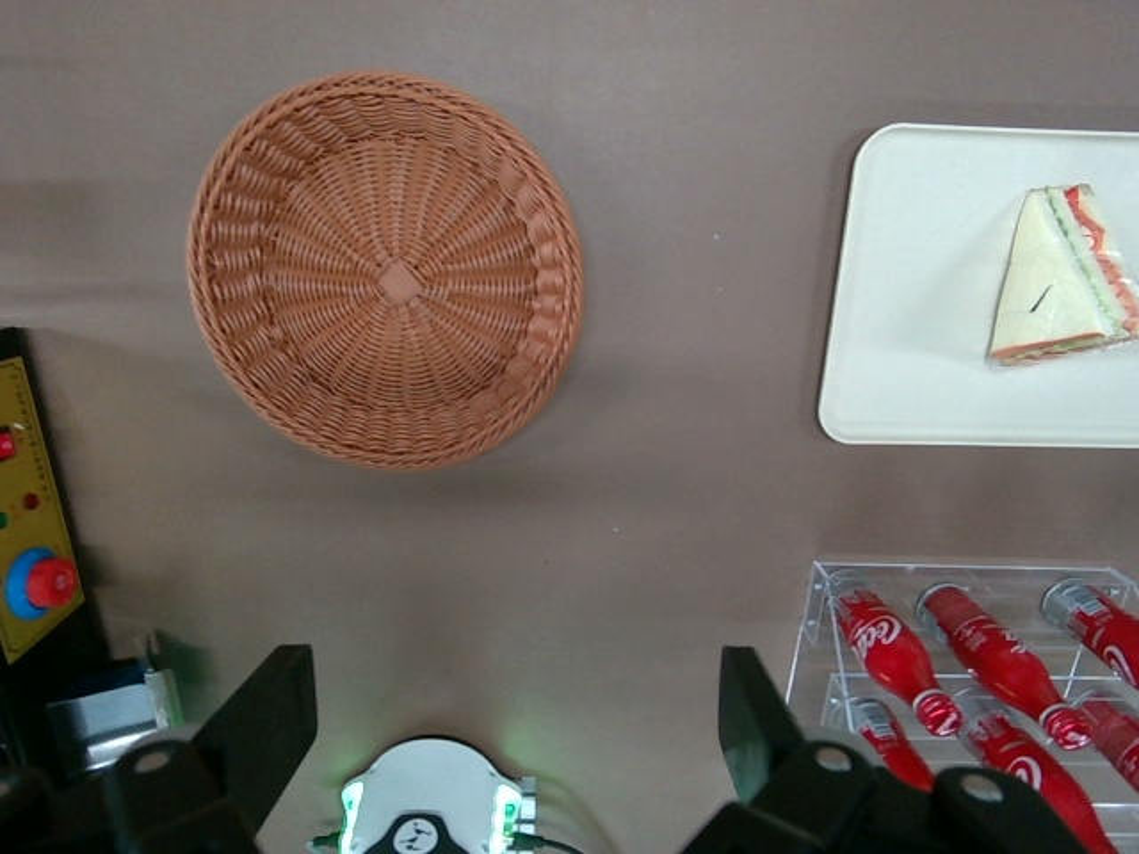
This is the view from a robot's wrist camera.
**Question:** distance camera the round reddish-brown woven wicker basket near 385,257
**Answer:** 55 cm.

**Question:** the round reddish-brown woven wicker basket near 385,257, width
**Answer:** 29 cm.

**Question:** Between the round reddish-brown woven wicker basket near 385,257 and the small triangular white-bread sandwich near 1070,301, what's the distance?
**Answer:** 53 cm.

